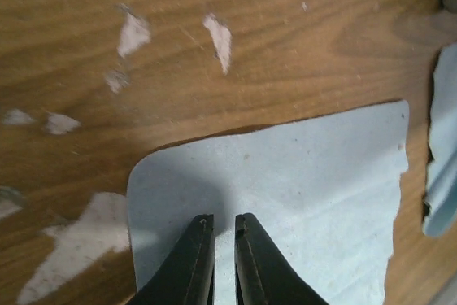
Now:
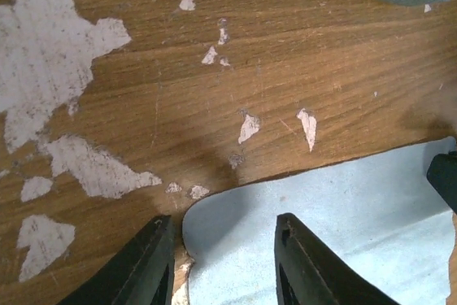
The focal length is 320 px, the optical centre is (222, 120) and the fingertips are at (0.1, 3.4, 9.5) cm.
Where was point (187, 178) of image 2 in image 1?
[41, 103]
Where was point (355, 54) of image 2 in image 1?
out of view
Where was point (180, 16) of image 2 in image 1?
out of view
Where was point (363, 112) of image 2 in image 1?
[289, 28]
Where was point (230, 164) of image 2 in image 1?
[108, 85]
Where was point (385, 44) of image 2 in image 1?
out of view
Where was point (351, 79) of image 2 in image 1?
out of view
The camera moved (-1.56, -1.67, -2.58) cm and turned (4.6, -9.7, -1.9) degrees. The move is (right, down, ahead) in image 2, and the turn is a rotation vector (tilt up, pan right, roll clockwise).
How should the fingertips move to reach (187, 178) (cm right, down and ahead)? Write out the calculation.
Same point in image 1: (41, 103)
Lens distortion: small
With the camera's turn undone = (41, 103) rotated by (-4.6, 9.7, 1.9) degrees = (107, 124)
Disparity in x = 107 − 187 = -80 px
Pixels from centre = 107 − 222 = -115 px
Depth = (focal length × move right − pixels from centre × move ahead) ÷ disparity = (320 × (-1.56) − (-115) × (-2.58)) ÷ (-80) = (-499.2 − 296.7) ÷ (-80) = -795.9 ÷ (-80) = 9.9 cm
Right of the camera = (x − centre x) × depth ÷ focal length = (187 − 222) × 9.9 ÷ 320 = -1.1 cm
Down from the camera = (y − centre y) × depth ÷ focal length = (178 − 120) × 9.9 ÷ 320 = 1.8 cm
Offset = (right, down, depth) − fingertips = (-1.1, 1.8, 9.9) − (0.1, 3.4, 9.5) = (-1.2, -1.6, 0.4) cm
Between the fingers? maybe
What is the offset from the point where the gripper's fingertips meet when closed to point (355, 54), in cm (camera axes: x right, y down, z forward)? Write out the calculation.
Same point in image 1: out of view, so can't triangulate
Estimated depth ≈ 11.6 cm
Right of the camera = (x − centre x) × depth ÷ focal length = (355 − 222) × 11.6 ÷ 320 = 4.8 cm
Down from the camera = (y − centre y) × depth ÷ focal length = (54 − 120) × 11.6 ÷ 320 = -2.4 cm
Offset = (right, down, depth) − fingertips = (4.8, -2.4, 11.6) − (0.1, 3.4, 9.5) = (4.7, -5.8, 2.1) cm
Between the fingers? no
